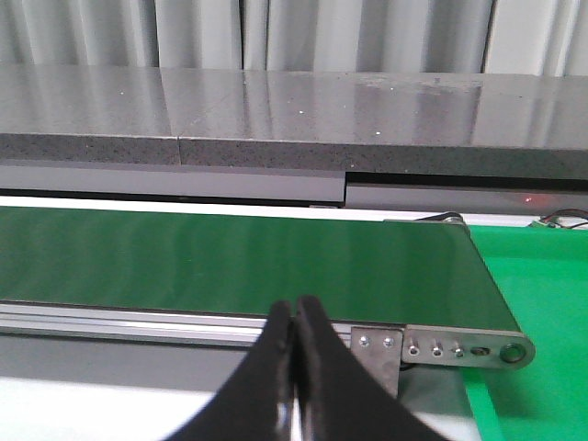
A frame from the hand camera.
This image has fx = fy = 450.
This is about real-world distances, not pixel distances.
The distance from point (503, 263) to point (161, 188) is 44.6cm.
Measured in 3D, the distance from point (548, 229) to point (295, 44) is 85.1cm.
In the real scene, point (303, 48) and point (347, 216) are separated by 72.8cm, point to point.
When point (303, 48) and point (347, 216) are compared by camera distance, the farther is point (303, 48).
